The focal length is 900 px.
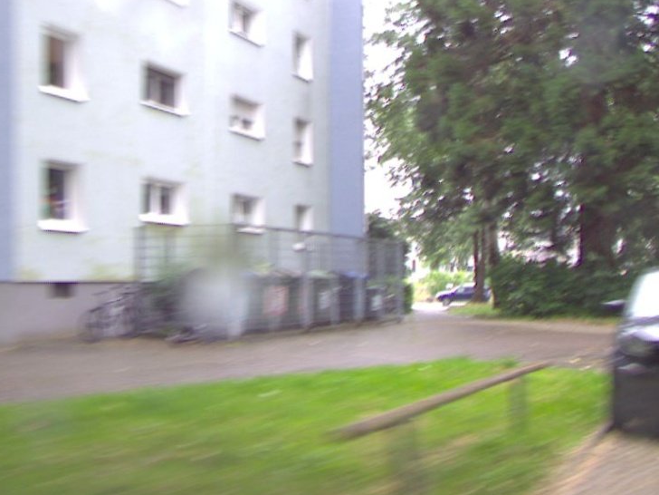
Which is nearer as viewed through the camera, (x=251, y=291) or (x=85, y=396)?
(x=85, y=396)

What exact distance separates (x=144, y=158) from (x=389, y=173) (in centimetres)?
3722

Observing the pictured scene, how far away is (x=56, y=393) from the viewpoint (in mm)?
9139

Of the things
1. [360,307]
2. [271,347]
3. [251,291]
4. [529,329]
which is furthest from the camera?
[360,307]

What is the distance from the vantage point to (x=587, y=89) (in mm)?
27763

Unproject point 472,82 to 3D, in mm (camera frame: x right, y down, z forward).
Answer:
(4214, -4828, 28626)

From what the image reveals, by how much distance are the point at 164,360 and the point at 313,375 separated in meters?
3.47

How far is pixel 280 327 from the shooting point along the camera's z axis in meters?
19.2

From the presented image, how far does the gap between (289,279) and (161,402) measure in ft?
39.2

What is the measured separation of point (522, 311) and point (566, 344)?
432 inches

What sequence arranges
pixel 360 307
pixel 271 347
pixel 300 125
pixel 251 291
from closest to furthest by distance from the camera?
1. pixel 271 347
2. pixel 251 291
3. pixel 360 307
4. pixel 300 125

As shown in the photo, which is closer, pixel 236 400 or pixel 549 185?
pixel 236 400

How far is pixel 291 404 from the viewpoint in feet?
29.0

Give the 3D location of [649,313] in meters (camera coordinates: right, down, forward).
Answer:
(2.99, 0.61, 9.17)

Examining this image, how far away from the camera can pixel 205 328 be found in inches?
681

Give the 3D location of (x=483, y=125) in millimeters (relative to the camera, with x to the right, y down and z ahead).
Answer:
(4510, -3511, 28202)

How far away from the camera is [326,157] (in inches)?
1255

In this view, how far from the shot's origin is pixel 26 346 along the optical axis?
1510 centimetres

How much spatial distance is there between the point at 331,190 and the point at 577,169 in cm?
889

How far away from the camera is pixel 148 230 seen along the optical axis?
840 inches

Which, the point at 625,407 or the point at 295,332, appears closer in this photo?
the point at 625,407

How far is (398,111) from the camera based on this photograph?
45.3 m

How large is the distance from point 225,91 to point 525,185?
9.23m
